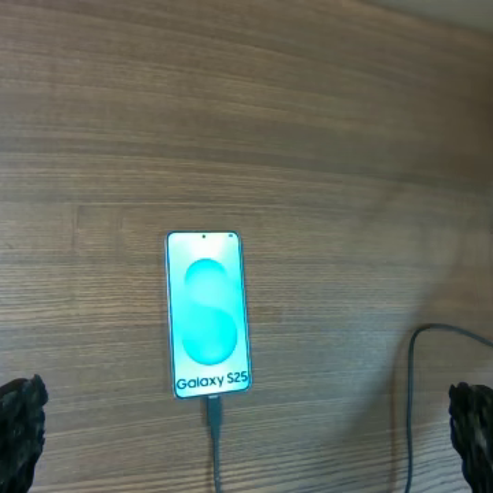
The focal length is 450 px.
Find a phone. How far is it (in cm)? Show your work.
Position in the image: (210, 363)
Endpoints: (200, 232), (213, 393)
Apparent size = √((213 - 200)² + (393 - 232)²) = 162 px
True size ≈ 14.3 cm
Depth = focal length × true size / apparent size = 450 × 14.3 / 162 = 39.7 cm
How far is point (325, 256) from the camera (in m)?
0.459
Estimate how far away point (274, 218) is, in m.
0.446
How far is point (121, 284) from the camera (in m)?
0.380
